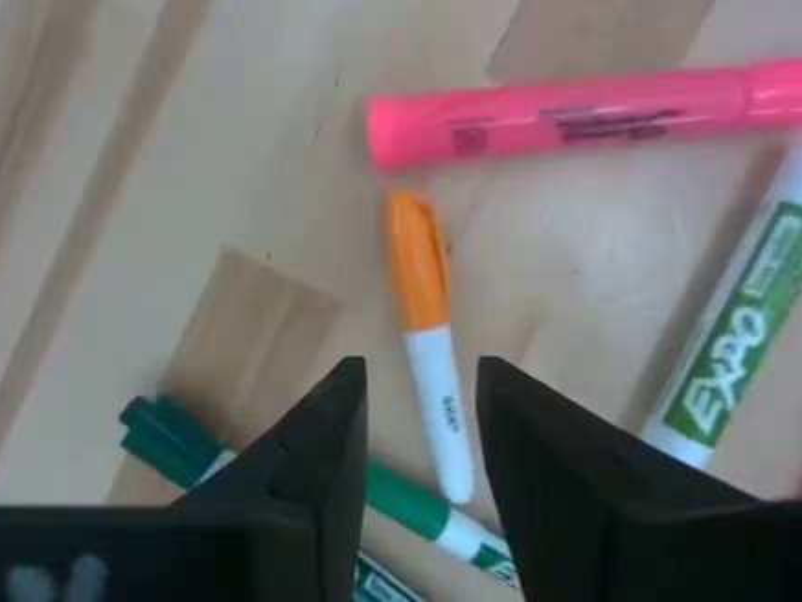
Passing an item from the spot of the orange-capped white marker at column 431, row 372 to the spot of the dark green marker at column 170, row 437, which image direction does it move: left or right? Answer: left
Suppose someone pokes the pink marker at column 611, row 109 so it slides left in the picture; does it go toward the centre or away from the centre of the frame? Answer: toward the centre
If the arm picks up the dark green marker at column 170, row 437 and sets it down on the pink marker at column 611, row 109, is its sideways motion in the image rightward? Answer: yes
